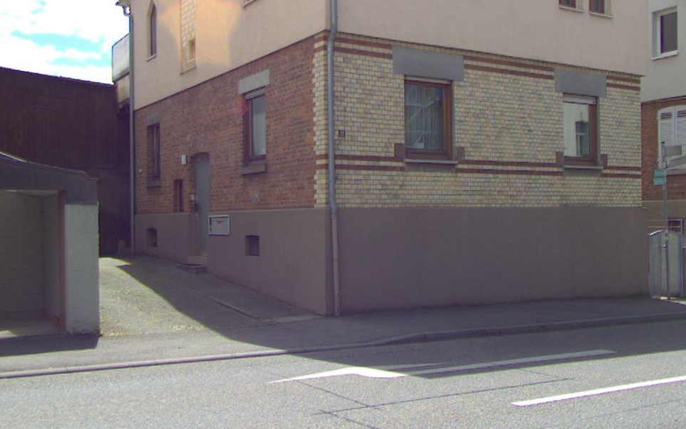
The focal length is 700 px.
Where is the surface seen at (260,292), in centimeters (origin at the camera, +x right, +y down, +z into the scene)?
(-150, 134, 1254)

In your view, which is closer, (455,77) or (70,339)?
(70,339)

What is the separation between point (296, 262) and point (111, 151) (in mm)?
10229

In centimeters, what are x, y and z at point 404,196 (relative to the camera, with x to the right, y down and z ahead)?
(103, -31, 1256)

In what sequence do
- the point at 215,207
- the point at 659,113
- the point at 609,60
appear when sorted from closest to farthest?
the point at 215,207, the point at 609,60, the point at 659,113

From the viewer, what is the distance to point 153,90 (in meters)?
17.2

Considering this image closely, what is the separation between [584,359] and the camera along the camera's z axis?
8.33m

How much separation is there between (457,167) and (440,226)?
3.74 ft

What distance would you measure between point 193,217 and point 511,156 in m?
6.93

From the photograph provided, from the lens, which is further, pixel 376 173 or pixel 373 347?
pixel 376 173

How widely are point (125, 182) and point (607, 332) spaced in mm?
14237

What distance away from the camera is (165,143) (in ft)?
55.2

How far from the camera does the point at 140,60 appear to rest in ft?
58.5

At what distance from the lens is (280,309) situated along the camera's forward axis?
1135 cm

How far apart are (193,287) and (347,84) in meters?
4.44

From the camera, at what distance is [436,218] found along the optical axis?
12.9 meters

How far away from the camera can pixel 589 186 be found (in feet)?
51.2

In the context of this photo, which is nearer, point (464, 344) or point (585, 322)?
point (464, 344)

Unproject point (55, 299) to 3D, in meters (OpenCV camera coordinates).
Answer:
(-4.07, 1.16, 9.50)

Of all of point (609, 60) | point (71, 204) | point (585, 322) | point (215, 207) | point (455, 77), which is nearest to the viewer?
point (71, 204)

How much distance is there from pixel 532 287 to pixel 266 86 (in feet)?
21.2

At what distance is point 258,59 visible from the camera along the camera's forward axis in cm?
1306

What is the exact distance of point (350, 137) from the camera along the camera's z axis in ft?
38.8
